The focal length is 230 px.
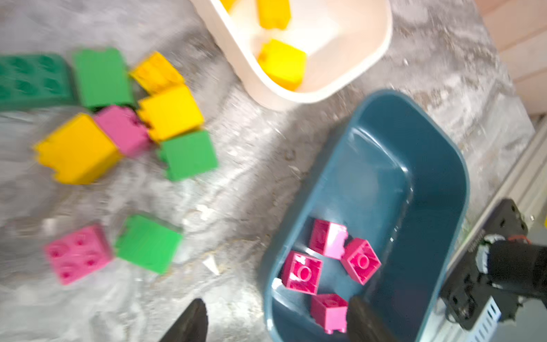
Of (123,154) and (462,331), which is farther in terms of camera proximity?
(462,331)

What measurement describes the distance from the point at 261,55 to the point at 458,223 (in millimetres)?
259

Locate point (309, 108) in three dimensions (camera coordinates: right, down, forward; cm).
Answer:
(4.1, -6.7, 27.1)

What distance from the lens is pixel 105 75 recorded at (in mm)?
182

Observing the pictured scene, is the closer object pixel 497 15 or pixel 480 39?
pixel 480 39

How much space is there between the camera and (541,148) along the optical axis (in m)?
0.417

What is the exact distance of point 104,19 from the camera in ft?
0.697

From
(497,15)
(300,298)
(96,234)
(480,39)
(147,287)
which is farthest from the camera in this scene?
(497,15)

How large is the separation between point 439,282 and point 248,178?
0.701 feet

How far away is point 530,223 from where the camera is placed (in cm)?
38.7

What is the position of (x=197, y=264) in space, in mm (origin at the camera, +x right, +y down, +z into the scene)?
(-72, 83, 220)

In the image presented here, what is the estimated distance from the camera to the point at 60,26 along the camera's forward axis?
0.202m

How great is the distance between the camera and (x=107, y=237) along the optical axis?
200 millimetres

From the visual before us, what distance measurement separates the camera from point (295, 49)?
0.231m

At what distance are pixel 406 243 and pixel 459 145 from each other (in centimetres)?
18.3

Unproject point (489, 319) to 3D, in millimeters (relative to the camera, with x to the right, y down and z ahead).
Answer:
(322, 207, 339)

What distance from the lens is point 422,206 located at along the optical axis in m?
0.285

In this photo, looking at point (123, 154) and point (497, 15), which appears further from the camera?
point (497, 15)

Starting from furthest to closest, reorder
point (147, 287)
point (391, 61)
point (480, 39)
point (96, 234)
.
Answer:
point (480, 39), point (391, 61), point (147, 287), point (96, 234)

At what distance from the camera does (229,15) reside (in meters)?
0.244

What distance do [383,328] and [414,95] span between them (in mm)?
335

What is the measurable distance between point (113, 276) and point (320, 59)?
292mm

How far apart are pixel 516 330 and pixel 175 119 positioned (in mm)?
566
